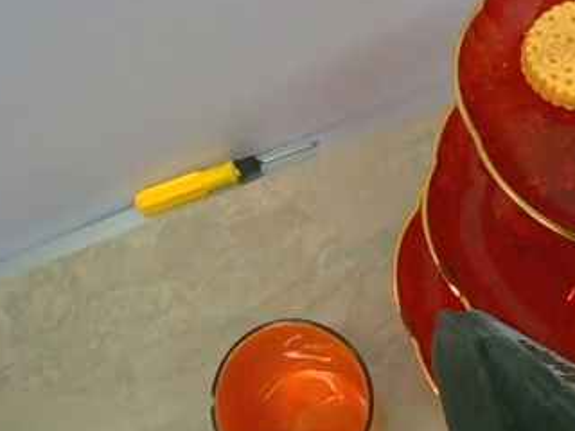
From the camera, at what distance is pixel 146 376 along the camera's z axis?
52.4 cm

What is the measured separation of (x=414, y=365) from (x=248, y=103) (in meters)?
0.212

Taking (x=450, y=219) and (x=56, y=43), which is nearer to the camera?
(x=450, y=219)

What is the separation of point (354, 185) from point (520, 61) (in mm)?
261

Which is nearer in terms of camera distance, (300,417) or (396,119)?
(300,417)

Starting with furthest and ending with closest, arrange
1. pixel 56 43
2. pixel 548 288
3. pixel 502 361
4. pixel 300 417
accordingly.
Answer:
1. pixel 300 417
2. pixel 56 43
3. pixel 548 288
4. pixel 502 361

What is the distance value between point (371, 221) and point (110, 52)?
0.209 meters

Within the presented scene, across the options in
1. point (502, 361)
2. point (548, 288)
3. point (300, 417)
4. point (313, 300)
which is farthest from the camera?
point (313, 300)

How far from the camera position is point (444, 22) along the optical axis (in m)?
0.546

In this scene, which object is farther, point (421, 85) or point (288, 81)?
point (421, 85)

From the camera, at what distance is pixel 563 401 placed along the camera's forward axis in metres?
0.098

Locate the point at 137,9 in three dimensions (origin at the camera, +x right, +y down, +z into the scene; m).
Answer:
(-0.089, -0.122, 0.451)

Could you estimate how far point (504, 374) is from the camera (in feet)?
0.375

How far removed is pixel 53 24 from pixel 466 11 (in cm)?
28.3

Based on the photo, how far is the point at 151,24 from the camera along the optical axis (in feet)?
1.519

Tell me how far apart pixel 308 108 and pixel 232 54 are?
0.090m

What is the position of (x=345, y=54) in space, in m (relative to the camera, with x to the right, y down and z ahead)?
(0.040, -0.112, 0.538)

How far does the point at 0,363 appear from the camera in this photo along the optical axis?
1.801 ft

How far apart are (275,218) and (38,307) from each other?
0.613ft

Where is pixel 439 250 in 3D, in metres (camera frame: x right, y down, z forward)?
(0.071, 0.016, 0.370)

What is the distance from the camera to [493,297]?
0.366m

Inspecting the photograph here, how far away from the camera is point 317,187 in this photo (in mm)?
562

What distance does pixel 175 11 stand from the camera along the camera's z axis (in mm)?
462
